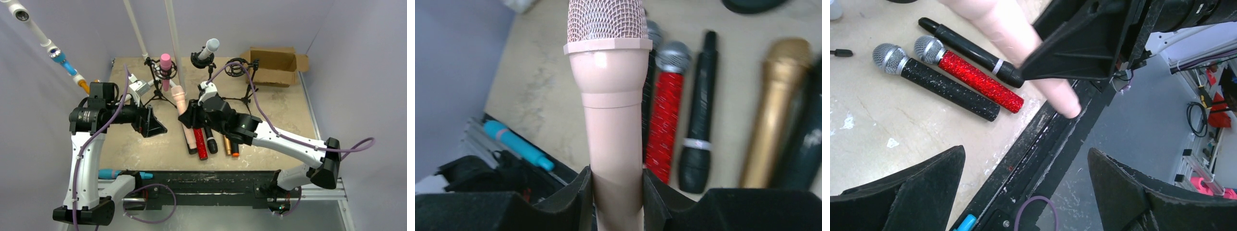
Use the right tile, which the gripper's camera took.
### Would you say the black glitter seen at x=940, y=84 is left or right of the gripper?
left

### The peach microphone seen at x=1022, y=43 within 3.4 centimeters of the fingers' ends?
no

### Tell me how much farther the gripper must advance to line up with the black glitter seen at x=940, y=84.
21.4 centimeters

